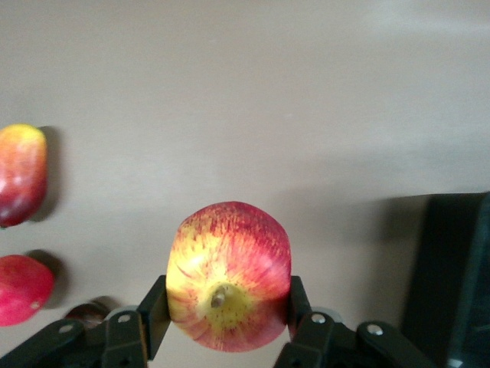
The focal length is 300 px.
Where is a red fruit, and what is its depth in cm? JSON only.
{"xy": [22, 289], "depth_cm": 32.1}
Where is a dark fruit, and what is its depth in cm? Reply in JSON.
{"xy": [86, 313], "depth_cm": 33.8}
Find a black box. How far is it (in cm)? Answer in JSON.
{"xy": [451, 268], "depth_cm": 29.0}
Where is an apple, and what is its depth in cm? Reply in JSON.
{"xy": [229, 275], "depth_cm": 13.0}
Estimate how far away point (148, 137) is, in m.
0.363
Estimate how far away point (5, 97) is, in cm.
36.7
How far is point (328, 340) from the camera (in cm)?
10.1
